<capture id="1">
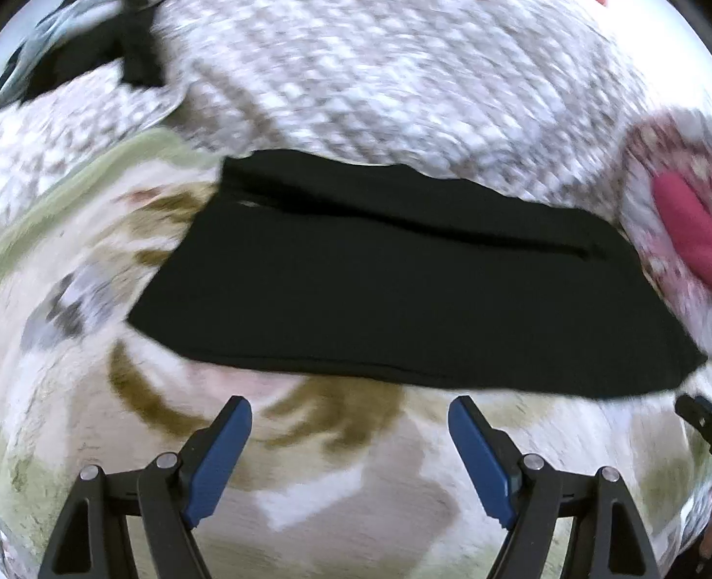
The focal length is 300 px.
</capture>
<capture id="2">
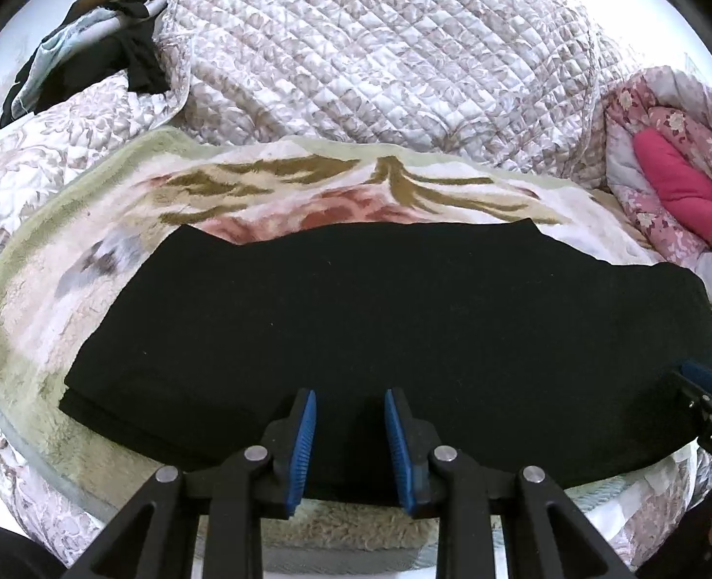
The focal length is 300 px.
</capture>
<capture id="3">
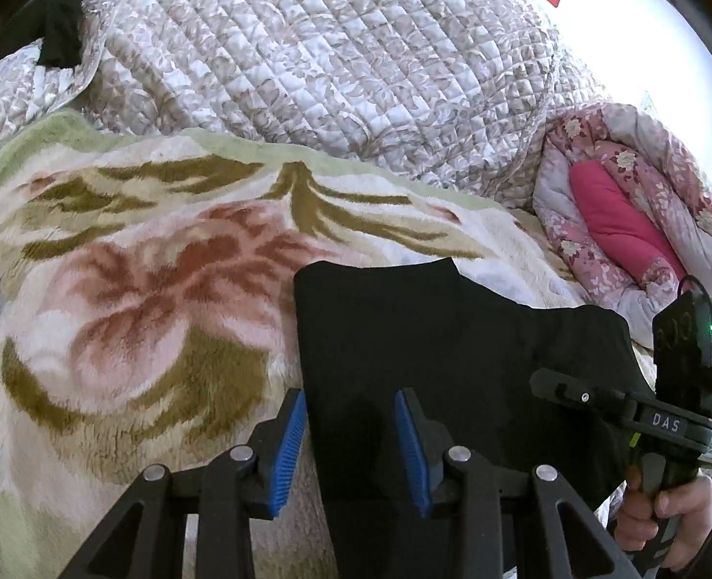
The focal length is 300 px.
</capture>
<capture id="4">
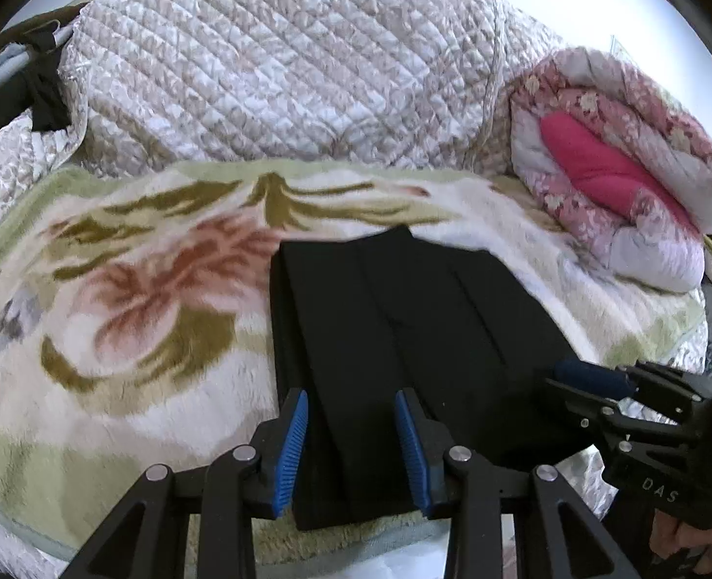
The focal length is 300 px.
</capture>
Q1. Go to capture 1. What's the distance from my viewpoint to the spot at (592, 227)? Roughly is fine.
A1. 33 cm

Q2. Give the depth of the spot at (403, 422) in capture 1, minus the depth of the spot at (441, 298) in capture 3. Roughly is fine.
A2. -8 cm

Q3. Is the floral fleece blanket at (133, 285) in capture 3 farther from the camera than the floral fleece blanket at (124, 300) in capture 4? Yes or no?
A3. No

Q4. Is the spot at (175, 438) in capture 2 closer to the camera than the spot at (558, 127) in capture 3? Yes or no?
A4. Yes

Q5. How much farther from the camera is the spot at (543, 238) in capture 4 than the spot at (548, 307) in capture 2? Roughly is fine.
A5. 16 cm

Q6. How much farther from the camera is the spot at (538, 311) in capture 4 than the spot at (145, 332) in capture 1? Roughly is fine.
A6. 7 cm

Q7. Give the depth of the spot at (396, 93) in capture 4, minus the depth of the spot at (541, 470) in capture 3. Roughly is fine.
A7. 37 cm

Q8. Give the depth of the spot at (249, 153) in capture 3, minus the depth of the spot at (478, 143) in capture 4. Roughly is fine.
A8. -19 cm

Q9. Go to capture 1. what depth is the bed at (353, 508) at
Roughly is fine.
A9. 10 cm

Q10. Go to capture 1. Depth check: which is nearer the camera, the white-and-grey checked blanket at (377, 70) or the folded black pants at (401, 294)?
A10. The folded black pants

